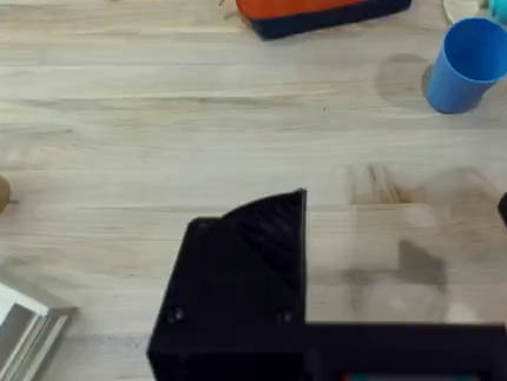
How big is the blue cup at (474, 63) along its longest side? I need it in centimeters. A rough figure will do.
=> 11
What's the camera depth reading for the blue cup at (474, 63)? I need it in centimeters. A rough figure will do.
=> 50
